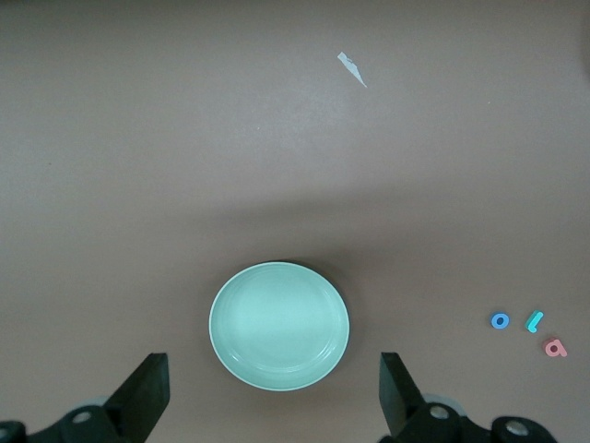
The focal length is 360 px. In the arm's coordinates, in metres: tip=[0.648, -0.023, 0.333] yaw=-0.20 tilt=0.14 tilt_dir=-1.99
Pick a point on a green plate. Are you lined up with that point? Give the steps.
Green plate: at (279, 327)
Going straight down, the gripper lands at: (297, 215)
Offset right in the image ≈ -0.029 m
Offset up in the image ≈ -0.166 m
Image right, in the arm's axes = (cos(yaw), sin(yaw)) = (cos(-0.20), sin(-0.20)) = (0.980, -0.199)
Image up, in the arm's axes = (-sin(yaw), cos(yaw)) = (0.199, 0.980)
Move = offset right × image right + offset up × image up = -0.029 × (0.980, -0.199) + (-0.166) × (0.199, 0.980) = (-0.061, -0.157) m
Goal = tip + move = (0.648, -0.023) + (-0.061, -0.157) = (0.587, -0.180) m
Distance to move = √((-0.061)² + (-0.157)²) = 0.168 m
Lined up (within 0.02 m)? 0.168 ≥ 0.02, so no
